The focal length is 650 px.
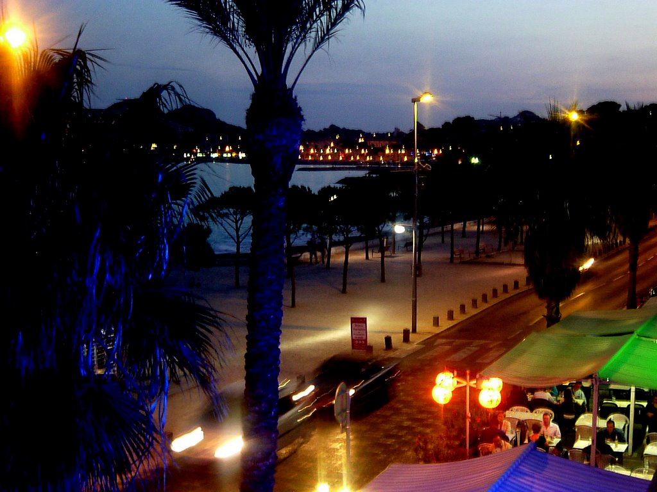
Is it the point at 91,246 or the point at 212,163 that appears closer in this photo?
the point at 91,246

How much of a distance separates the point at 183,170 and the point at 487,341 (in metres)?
20.2

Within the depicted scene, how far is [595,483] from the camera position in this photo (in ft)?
22.8

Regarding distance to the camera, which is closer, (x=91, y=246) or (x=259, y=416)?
(x=91, y=246)

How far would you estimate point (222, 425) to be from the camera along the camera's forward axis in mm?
12719

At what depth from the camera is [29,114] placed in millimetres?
4438

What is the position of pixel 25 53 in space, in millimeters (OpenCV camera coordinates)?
(-2150, -1370, 4617)

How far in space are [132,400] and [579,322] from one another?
11793mm

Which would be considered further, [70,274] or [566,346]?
[566,346]

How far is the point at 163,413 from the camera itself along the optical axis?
16.6 ft

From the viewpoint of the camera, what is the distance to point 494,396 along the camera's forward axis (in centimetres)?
1223

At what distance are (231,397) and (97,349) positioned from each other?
8403 millimetres

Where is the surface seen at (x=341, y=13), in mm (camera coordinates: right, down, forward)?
(151, -2815, 7863)

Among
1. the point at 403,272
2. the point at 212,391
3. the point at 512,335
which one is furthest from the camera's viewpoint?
the point at 403,272

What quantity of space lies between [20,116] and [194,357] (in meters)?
2.11

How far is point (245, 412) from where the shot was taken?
7273 millimetres

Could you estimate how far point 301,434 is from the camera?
14.3 m

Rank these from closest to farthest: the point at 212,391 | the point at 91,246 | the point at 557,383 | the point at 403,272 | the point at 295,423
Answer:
the point at 91,246, the point at 212,391, the point at 557,383, the point at 295,423, the point at 403,272

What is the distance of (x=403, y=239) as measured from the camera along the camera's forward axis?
64375 millimetres

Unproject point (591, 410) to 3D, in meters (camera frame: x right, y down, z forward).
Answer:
(6.01, 3.78, 14.86)

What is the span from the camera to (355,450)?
45.4 ft

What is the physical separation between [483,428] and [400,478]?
18.9ft

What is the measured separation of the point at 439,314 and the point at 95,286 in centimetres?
2542
